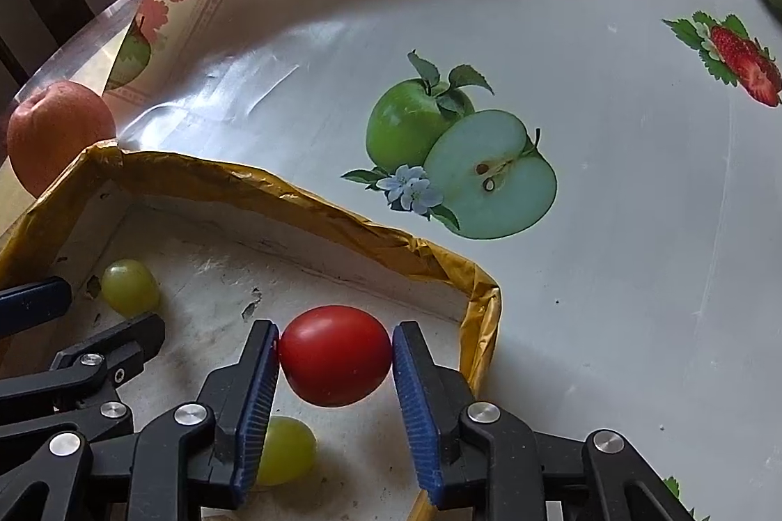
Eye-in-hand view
> Ignoring how they appear in the image, which is smaller: the large apple at <496, 184> or the red cherry tomato at <334, 351>?
red cherry tomato
> Camera directions only: what left/right, up/down and forward/back move takes the large apple at <496, 184> to the red cherry tomato at <334, 351>? Measure in metres. A rough figure will do. Use signs: + is left and up and forward.
[0.07, -0.05, -0.06]
